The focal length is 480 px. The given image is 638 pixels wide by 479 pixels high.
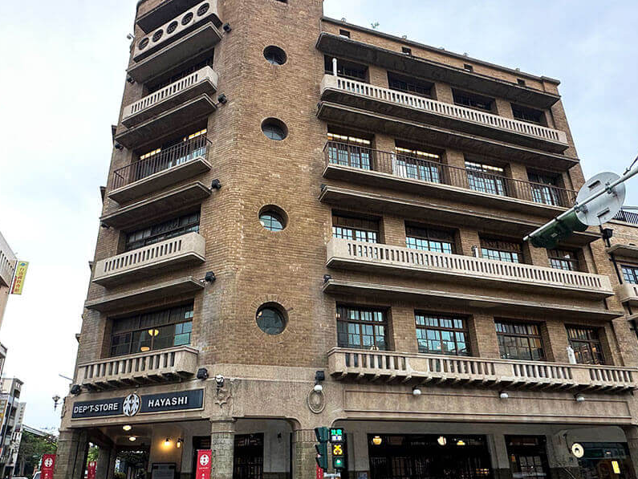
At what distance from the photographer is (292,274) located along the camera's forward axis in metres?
17.6

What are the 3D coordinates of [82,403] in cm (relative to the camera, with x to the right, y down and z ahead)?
(-892, 615, 1697)

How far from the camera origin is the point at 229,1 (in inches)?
933

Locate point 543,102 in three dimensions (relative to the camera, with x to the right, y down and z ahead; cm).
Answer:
(1235, -746, 2777)

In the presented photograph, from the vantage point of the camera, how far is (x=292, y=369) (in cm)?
1588

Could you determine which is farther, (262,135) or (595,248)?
(595,248)

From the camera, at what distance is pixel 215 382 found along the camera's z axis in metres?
14.8

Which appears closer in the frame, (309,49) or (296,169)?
(296,169)

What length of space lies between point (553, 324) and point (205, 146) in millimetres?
17066

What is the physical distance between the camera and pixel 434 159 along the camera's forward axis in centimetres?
2397

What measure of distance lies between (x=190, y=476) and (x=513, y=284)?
16.2m

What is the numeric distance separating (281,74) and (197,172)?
6.11 m

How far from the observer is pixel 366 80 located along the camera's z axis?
984 inches

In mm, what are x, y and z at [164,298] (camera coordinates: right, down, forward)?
(-6154, 2384, 18479)

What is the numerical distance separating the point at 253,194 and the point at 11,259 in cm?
6984

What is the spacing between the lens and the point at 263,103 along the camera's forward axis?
2076 cm

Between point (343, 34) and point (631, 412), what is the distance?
21868 millimetres

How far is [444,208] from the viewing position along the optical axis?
20841mm

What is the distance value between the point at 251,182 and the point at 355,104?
7.08m

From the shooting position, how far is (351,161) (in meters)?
21.6
